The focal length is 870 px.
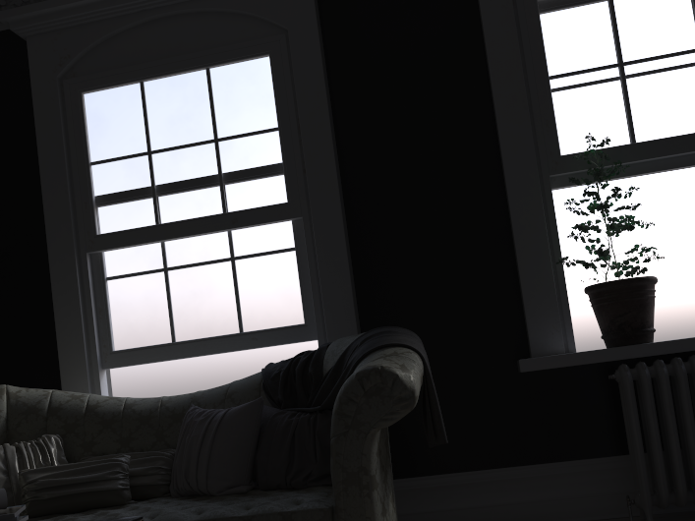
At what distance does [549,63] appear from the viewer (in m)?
5.03

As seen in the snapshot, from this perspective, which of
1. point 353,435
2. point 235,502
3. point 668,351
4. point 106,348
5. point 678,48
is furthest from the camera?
point 106,348

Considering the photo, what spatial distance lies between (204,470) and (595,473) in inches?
85.4

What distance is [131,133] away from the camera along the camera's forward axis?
5.38 meters

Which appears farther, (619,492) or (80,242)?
(80,242)

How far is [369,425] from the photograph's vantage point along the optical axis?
3.33m

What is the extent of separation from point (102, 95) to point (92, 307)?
132 cm

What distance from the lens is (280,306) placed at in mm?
5146

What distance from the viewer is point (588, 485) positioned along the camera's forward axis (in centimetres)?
475

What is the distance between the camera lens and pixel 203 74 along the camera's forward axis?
5353 millimetres

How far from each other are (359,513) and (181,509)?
0.86 metres

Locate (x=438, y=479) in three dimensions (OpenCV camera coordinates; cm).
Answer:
(52, 124, 489)

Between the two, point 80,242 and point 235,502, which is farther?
point 80,242

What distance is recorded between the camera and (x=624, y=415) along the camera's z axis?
4.60 meters

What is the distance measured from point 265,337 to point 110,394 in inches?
49.2

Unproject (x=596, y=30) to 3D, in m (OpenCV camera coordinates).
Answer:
(1.38, -1.27, 5.01)

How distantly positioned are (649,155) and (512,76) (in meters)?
0.86

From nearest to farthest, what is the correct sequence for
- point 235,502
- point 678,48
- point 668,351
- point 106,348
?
point 235,502
point 668,351
point 678,48
point 106,348

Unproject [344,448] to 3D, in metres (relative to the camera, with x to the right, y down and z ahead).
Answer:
(-0.01, 0.73, 3.34)

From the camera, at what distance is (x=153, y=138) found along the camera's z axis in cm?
535

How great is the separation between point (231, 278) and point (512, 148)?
1.79 m

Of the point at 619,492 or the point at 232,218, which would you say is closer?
the point at 619,492

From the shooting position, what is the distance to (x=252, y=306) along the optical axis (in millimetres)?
5173
